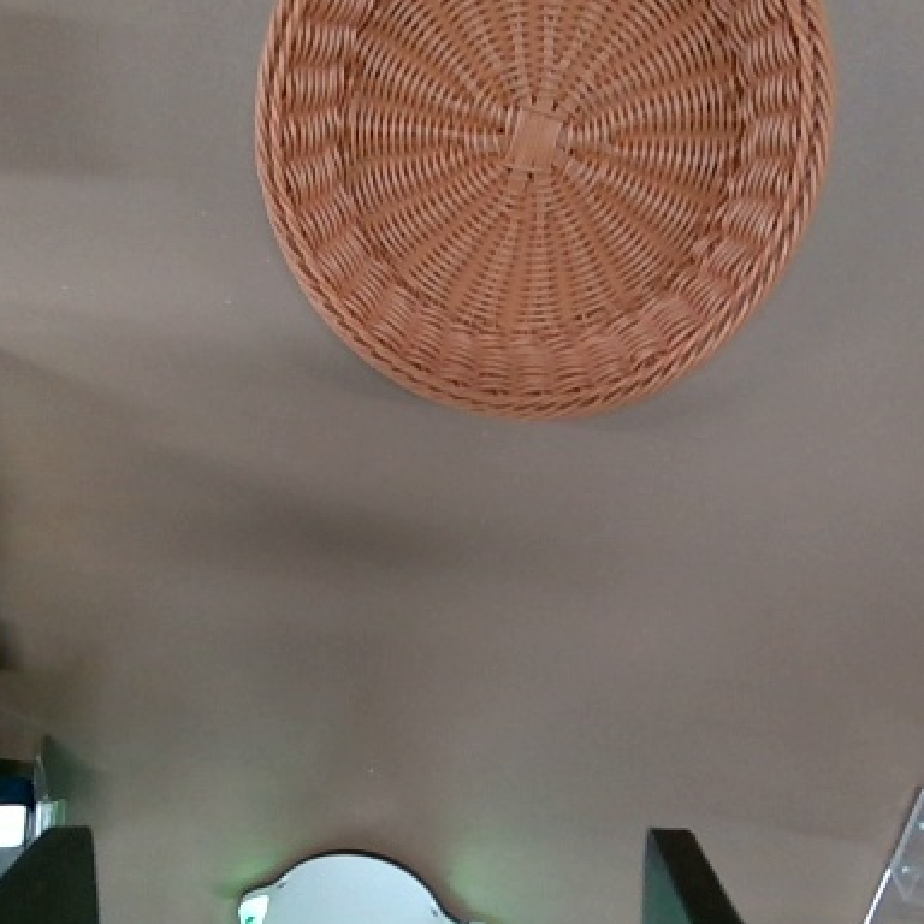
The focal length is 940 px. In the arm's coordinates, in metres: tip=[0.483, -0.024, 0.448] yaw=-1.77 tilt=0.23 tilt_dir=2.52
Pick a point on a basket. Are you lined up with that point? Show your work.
Basket: pixel (545, 164)
Spot straight below the gripper: (487, 377)
Error right in the image ~ 0.030 m
Error up in the image ~ 0.114 m
Image right, in the arm's axes = (cos(yaw), sin(yaw)) = (cos(-1.77), sin(-1.77)) = (-0.198, -0.980)
Image up, in the arm's axes = (-sin(yaw), cos(yaw)) = (0.980, -0.198)
Move = error right * image right + error up * image up = 0.030 * (-0.198, -0.980) + 0.114 * (0.980, -0.198) = (0.106, -0.052) m
New position = tip + move = (0.483, -0.024) + (0.106, -0.052) = (0.589, -0.076) m
Length of the move = sqrt(0.106**2 + (-0.052)**2) = 0.118 m
Lined up (within 0.02 m)? 0.118 >= 0.02, so no
